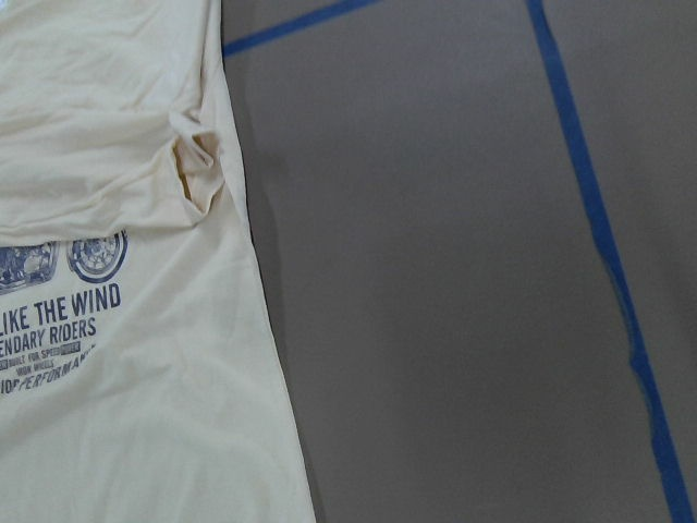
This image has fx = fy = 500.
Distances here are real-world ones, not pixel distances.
Q: Next, the distance between the spot at (498, 93) and the spot at (233, 166).
A: 17.4 cm
Q: Work out how far the spot at (3, 250) is from the camera's viewpoint.
A: 38.3 cm
Q: Tell me: the spot at (82, 41) or the spot at (498, 93), which is nearer the camera?
A: The spot at (498, 93)
Q: Given the spot at (530, 93) and the spot at (233, 166), return the one farther from the camera.
A: The spot at (233, 166)
Q: In the actual world, the spot at (663, 287) is how far from the spot at (82, 41)?
A: 43.5 cm
Q: Give me the depth of the spot at (481, 99).
A: 30.1 cm
Q: What's the range from the camera to the spot at (663, 287)?
A: 26.3 cm
Q: Based on this photo, what's the distance between the spot at (3, 250) and the spot at (530, 93)?
A: 39.1 cm
